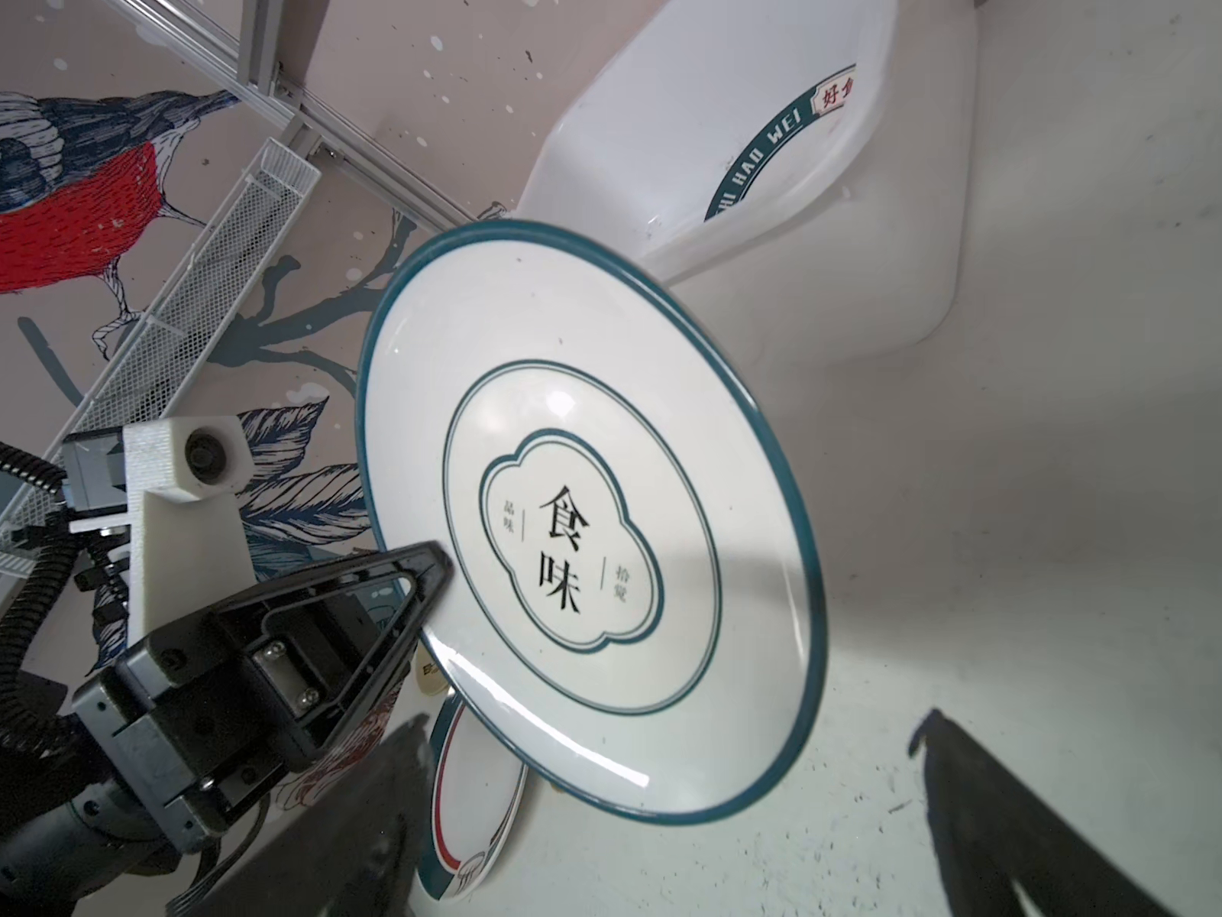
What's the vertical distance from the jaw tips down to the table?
About 0.175 m.

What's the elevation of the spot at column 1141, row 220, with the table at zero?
About 0.000 m.

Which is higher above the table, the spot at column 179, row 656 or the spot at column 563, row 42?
The spot at column 179, row 656.

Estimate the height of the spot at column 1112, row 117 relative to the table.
About 0.000 m.

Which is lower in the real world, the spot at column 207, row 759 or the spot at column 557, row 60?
The spot at column 557, row 60.

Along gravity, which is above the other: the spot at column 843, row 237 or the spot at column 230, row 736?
The spot at column 230, row 736.

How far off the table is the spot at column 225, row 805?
About 0.208 m.

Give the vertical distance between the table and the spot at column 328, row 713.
About 0.188 m.

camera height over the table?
About 0.252 m.

